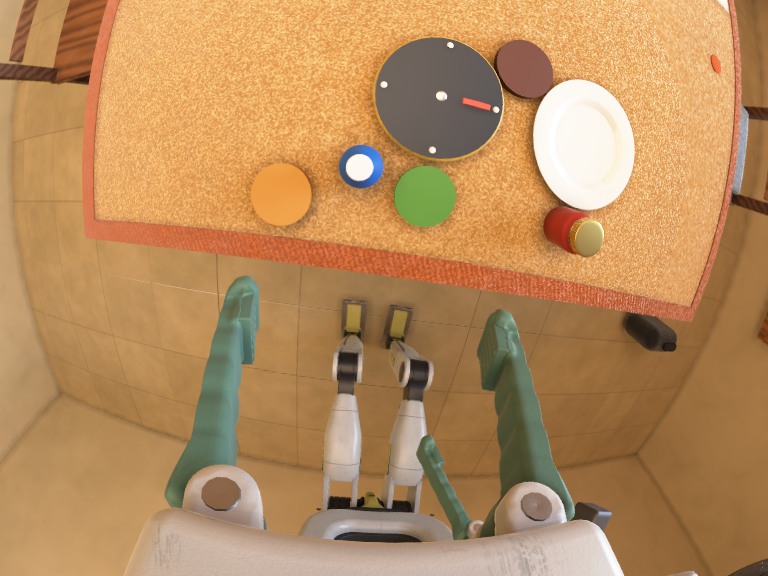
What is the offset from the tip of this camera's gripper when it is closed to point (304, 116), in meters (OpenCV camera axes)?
(-0.117, -0.283, 0.267)

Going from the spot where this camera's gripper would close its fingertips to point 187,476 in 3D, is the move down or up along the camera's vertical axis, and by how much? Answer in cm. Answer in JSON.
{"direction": "down", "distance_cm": 2.9}

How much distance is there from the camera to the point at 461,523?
23.2 centimetres

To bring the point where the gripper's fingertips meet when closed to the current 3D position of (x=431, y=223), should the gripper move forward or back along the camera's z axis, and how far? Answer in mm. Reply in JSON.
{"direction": "forward", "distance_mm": 329}

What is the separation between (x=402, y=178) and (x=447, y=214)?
9.2 cm

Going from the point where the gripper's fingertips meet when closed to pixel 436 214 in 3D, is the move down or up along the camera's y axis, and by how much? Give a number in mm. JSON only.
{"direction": "up", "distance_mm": 134}

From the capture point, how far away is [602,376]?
5.519 ft

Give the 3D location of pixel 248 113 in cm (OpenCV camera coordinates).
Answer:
(-21.6, -27.9, 43.4)

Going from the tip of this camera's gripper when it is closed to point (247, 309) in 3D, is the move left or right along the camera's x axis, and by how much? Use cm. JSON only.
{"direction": "left", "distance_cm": 5.6}

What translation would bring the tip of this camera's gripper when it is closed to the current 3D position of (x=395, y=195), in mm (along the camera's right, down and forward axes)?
(24, -160, 310)

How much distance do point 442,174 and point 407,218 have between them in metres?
0.089

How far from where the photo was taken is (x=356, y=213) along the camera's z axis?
0.507 metres

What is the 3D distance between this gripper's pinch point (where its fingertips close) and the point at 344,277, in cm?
120.7

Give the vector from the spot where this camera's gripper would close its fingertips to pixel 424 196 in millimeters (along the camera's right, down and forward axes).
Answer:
(69, -160, 312)

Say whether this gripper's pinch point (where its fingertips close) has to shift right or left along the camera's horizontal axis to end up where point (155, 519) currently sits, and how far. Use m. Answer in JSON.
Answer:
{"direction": "left", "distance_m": 0.036}

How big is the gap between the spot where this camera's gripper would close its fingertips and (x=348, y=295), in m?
1.236

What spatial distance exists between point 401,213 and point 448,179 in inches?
3.62

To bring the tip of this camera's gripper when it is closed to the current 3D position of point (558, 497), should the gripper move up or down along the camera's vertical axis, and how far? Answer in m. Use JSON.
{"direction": "down", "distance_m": 0.039}

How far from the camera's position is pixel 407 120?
0.437 metres

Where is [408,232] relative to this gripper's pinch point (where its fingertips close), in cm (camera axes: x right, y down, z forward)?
(4.6, -10.8, 34.6)
